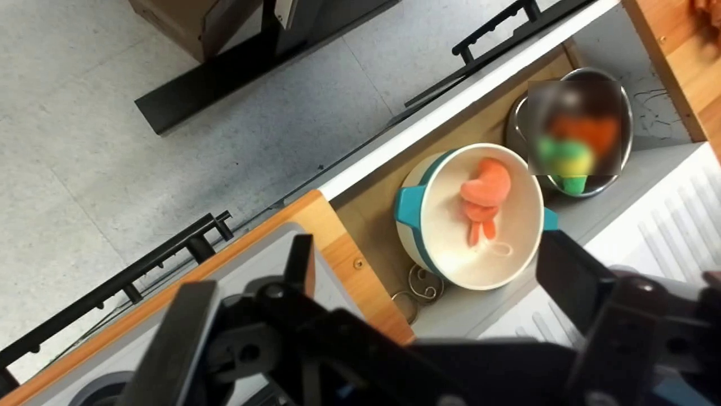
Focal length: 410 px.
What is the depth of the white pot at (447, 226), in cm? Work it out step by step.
Actual size ≈ 13.8 cm
Edge pixels: (399, 236), (542, 202)
Apparent size = √((542 - 399)² + (236 - 202)²) = 147 px
Distance = focal length × actual size / apparent size = 410 × 13.8 / 147 = 38.5 cm
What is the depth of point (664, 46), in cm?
36.3
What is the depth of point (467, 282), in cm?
34.6
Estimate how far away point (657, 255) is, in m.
0.36
